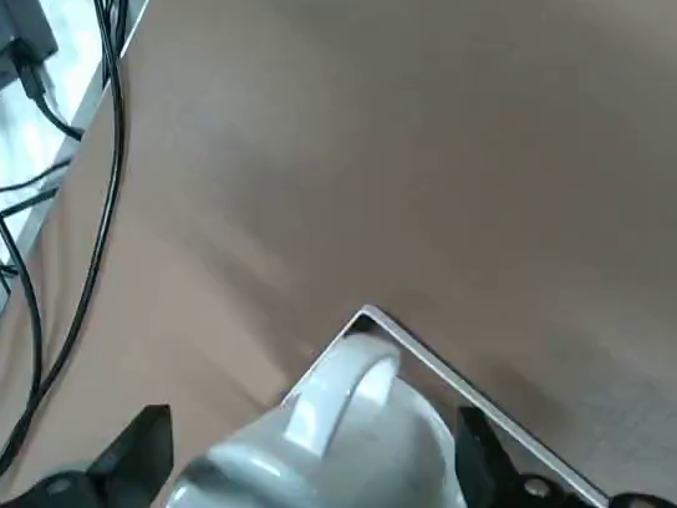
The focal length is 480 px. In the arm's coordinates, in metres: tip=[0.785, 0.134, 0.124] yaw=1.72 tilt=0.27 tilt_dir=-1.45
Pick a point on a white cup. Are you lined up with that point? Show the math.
White cup: at (339, 493)
Where the gripper would land: (316, 413)
Error right in the picture: about 0.013 m
Error up in the picture: about -0.016 m
Picture right, in the arm's axes = (cos(yaw), sin(yaw)) = (cos(1.72), sin(1.72)) = (-0.149, 0.989)
Picture up, in the arm's axes = (-sin(yaw), cos(yaw)) = (-0.989, -0.149)
Move = error right * picture right + error up * picture up = 0.013 * (-0.149, 0.989) + (-0.016) * (-0.989, -0.149) = (0.014, 0.015) m
Goal = tip + move = (0.785, 0.134) + (0.014, 0.015) = (0.799, 0.149) m
Length of the move = sqrt(0.014^2 + 0.015^2) = 0.021 m
Lined up (within 0.02 m)? 0.021 >= 0.02, so no
